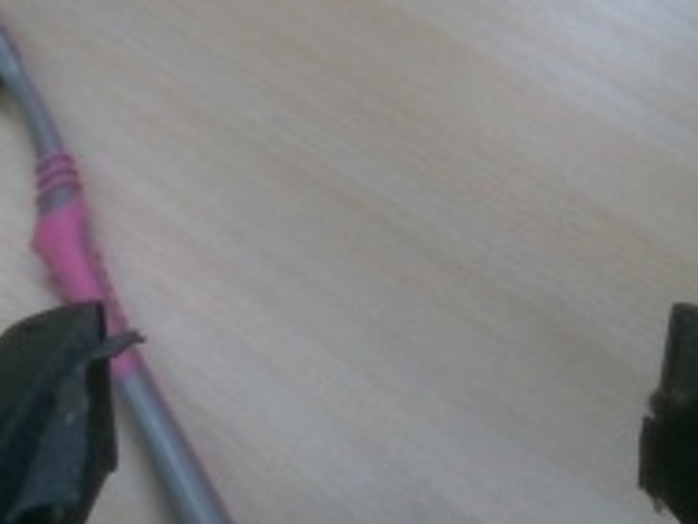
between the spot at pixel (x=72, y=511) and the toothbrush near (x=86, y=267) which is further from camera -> The toothbrush near (x=86, y=267)
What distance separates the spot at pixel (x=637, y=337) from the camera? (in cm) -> 16.3cm
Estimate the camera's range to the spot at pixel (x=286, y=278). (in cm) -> 16.0cm
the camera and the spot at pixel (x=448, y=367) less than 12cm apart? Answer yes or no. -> No
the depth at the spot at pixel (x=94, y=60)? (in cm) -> 18.3cm
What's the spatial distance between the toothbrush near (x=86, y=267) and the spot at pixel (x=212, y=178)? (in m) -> 0.035m
